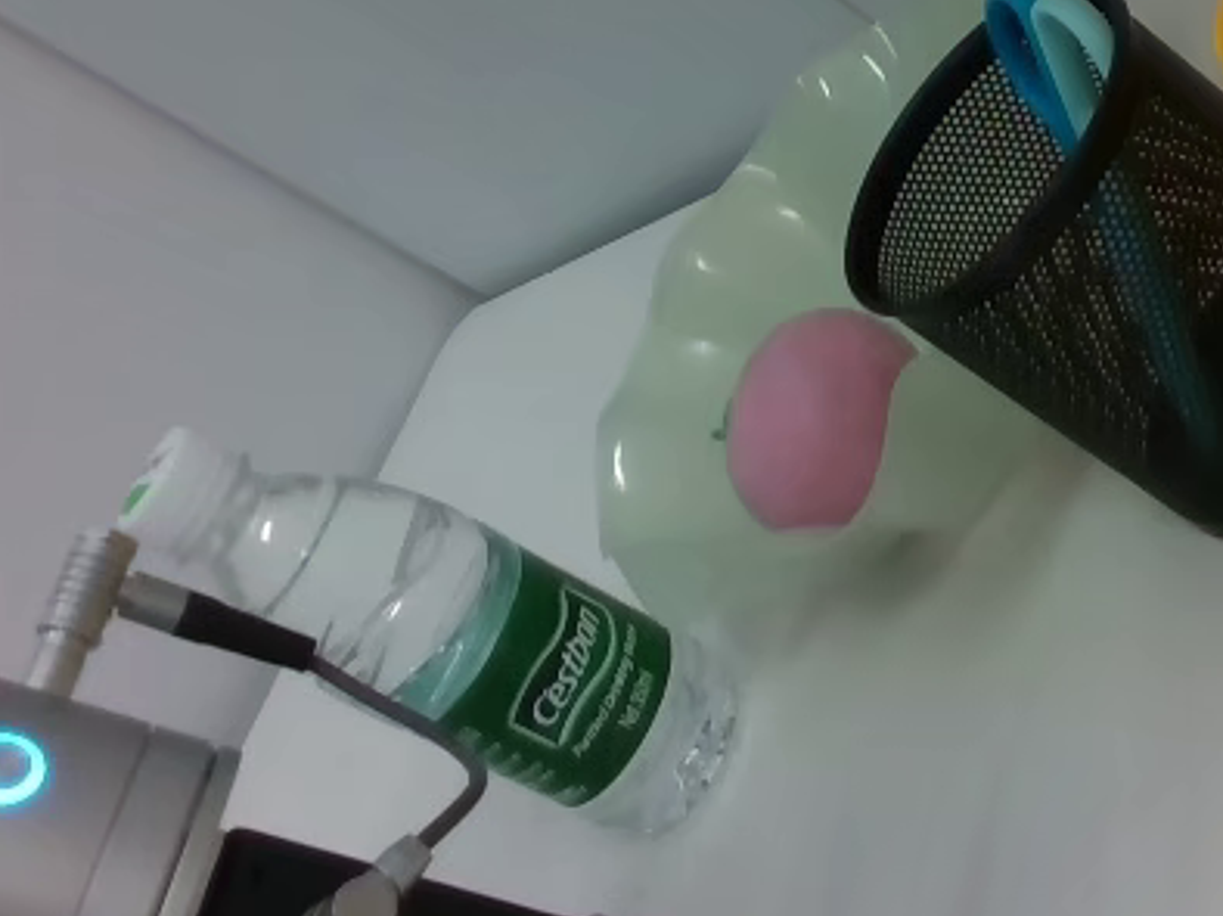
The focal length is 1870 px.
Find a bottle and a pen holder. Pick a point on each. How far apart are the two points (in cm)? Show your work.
Bottle: at (597, 709), depth ≈ 52.0 cm
Pen holder: at (1137, 284), depth ≈ 36.9 cm
Gap in the image plane ≈ 17.1 cm
Depth gap = 52.0 - 36.9 = 15.1 cm
Straight-line distance = √(gap in the image plane² + depth gap²) = √(17.1² + 15.1²) = 22.8 cm
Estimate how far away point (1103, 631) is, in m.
0.439
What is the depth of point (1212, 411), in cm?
39.1
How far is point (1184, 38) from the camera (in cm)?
55.6
